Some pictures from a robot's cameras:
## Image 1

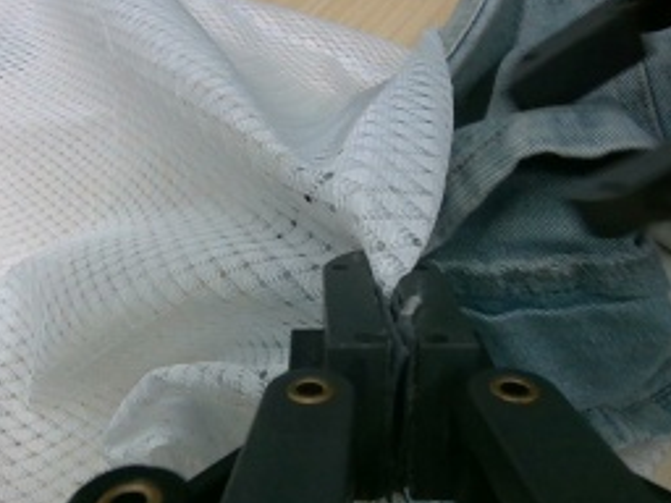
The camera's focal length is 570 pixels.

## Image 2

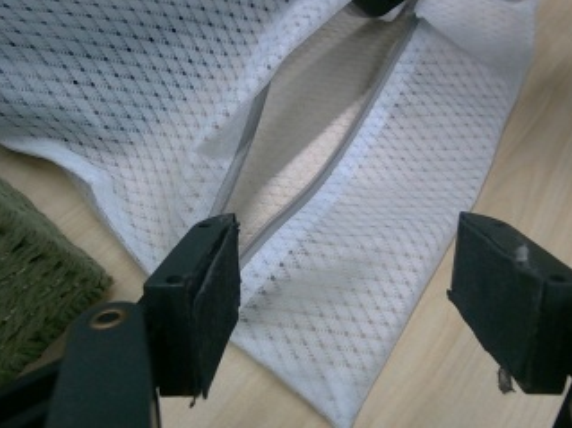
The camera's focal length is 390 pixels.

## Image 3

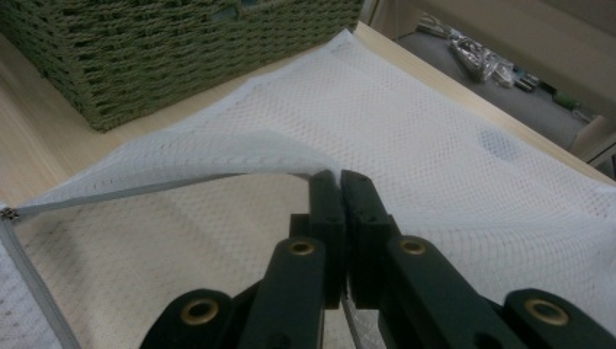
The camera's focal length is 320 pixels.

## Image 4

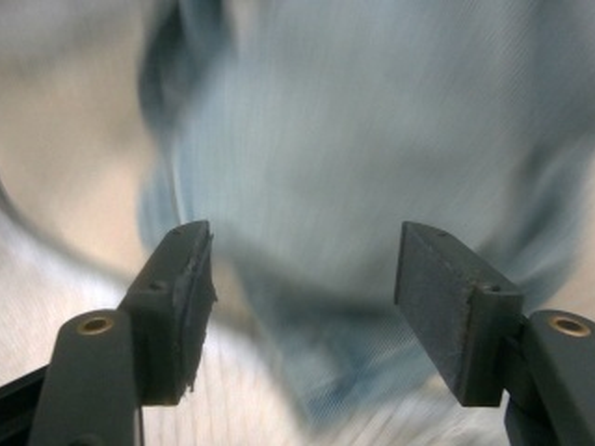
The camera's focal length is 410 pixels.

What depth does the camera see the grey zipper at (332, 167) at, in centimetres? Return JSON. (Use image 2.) {"result_cm": 20.6}
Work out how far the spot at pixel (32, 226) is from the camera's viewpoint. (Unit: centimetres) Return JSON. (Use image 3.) {"result_cm": 20.0}
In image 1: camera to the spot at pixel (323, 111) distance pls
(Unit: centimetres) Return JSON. {"result_cm": 32.1}
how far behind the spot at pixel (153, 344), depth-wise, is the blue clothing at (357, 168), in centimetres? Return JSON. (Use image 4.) {"result_cm": 10.5}
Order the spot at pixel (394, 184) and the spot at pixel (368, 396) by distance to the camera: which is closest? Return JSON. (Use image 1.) {"result": "spot at pixel (368, 396)"}
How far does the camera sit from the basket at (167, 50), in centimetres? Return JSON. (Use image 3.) {"result_cm": 26.4}
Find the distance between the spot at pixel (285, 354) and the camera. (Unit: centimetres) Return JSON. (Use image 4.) {"result_cm": 15.3}
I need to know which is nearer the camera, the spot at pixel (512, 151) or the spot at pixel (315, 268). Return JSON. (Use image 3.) {"result": "spot at pixel (315, 268)"}
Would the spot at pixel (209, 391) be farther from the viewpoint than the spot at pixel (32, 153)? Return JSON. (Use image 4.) {"result": false}
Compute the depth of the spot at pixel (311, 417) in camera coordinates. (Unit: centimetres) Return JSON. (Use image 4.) {"result_cm": 14.3}
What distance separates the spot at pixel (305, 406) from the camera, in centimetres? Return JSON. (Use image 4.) {"result_cm": 14.4}
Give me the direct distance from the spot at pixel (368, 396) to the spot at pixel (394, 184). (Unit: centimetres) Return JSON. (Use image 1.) {"result_cm": 6.7}
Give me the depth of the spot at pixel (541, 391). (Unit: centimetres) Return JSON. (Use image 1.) {"result_cm": 7.0}
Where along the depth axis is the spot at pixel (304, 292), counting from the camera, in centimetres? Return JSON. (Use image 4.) {"result_cm": 16.4}
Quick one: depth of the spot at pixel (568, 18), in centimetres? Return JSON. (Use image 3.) {"result_cm": 112.6}
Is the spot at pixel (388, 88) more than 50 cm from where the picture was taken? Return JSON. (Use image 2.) {"result": false}
